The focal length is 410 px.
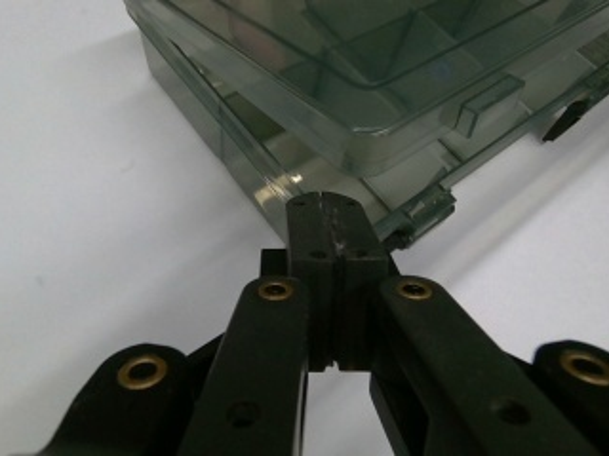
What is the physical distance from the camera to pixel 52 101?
0.17 m

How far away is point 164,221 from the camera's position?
0.16 meters

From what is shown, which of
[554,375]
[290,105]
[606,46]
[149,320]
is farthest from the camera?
[606,46]

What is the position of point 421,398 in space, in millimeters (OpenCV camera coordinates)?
(17, 25, 62)

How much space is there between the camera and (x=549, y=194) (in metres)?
0.20

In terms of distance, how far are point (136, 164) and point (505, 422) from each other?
15.5 cm

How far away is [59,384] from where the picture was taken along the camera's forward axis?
12.5 centimetres

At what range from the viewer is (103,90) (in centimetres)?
17.8

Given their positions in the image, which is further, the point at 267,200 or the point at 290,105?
the point at 267,200

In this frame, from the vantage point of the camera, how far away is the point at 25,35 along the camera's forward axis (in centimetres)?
18.4

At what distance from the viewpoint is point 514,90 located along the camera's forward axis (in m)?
0.12

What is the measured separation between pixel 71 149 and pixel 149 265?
61 mm

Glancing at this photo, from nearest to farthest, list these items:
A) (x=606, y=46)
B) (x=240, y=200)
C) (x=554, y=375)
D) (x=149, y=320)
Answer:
1. (x=554, y=375)
2. (x=149, y=320)
3. (x=240, y=200)
4. (x=606, y=46)

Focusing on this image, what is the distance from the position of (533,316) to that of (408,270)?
2.09 inches

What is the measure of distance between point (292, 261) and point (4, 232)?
0.397 ft

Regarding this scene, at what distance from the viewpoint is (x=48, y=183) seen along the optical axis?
154 mm

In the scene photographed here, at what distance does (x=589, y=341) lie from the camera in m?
0.16

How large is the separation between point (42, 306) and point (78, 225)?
3.2 cm

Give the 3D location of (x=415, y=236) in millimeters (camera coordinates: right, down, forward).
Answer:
(37, 3, 137)

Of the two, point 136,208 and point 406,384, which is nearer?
point 406,384

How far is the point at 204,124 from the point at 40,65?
85 mm

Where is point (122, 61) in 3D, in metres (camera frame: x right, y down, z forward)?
(-0.084, -0.077, 0.187)
